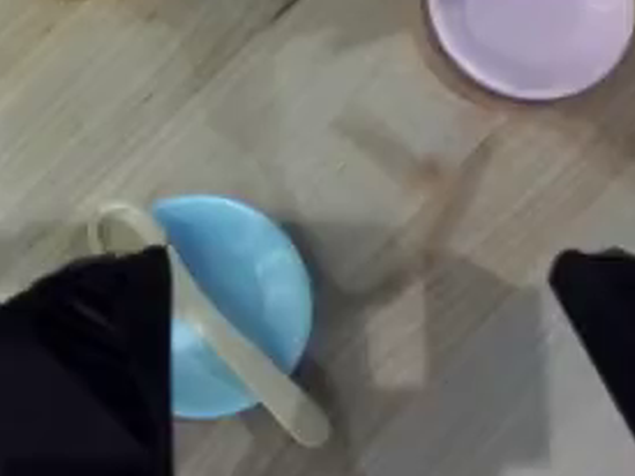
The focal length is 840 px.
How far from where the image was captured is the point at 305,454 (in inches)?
12.14

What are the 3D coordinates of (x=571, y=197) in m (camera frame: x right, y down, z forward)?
(0.094, -0.016, 0.341)

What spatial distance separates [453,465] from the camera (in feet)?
1.044

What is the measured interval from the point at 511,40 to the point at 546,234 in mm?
76

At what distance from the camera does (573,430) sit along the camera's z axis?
329 mm

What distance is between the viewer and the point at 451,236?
32.9 cm

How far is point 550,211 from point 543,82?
1.92 inches

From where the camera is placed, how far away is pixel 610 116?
0.348 m

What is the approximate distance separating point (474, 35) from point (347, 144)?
0.214 feet

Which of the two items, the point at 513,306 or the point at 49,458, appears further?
the point at 513,306

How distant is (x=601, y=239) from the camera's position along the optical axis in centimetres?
34.0

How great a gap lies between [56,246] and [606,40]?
0.730 feet

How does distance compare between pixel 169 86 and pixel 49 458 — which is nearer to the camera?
pixel 49 458

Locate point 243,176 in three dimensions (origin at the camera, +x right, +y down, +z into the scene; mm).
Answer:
(-28, -23, 317)

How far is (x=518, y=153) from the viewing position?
33.9cm

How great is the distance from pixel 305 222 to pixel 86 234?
8.2 centimetres

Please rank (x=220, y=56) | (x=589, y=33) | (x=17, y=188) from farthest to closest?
(x=589, y=33) > (x=220, y=56) > (x=17, y=188)

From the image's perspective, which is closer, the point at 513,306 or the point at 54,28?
the point at 54,28

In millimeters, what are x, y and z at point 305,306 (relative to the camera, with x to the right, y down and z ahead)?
(-5, 24, 303)

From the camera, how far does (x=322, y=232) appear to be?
1.050 feet

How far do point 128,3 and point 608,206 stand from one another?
0.655 feet

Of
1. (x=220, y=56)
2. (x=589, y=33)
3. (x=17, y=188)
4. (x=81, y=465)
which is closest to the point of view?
(x=81, y=465)

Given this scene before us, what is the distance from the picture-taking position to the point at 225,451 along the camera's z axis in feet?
0.993
